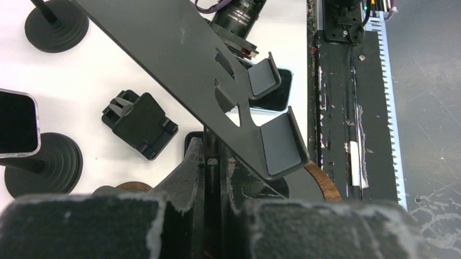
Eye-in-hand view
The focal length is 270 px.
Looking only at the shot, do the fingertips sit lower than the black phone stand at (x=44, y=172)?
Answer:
No
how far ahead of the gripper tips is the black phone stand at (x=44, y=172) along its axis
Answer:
0.104 meters
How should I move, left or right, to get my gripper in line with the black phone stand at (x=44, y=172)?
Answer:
Left
